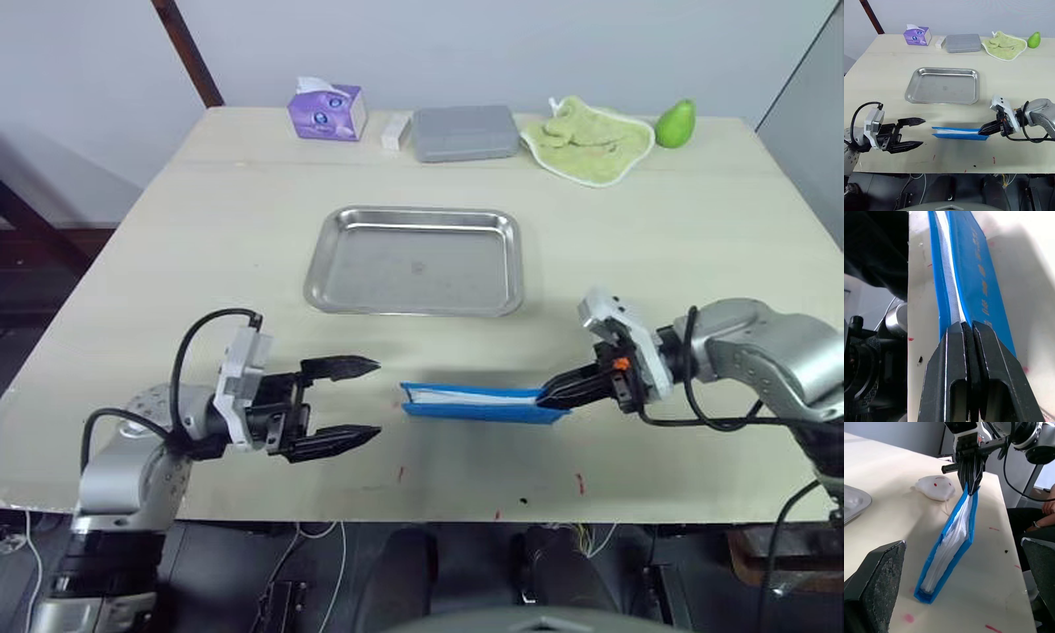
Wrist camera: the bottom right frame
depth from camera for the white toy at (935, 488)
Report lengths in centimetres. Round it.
37cm

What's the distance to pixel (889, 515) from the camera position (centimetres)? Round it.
29cm

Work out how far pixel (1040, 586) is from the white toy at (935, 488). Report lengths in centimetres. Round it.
32cm

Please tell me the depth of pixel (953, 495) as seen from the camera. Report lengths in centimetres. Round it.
40cm

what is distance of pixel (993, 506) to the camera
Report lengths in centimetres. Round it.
42cm

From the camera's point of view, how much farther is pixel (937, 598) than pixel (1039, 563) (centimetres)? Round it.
9cm

